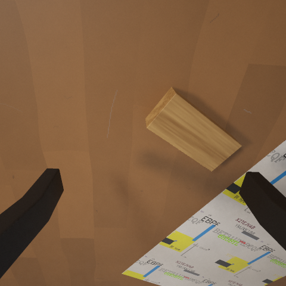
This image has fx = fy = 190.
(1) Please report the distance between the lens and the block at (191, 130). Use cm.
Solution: Its depth is about 13 centimeters.
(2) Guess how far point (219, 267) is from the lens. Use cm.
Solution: 27 centimeters, roughly.
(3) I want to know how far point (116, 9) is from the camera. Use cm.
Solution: Maybe 11 centimeters.
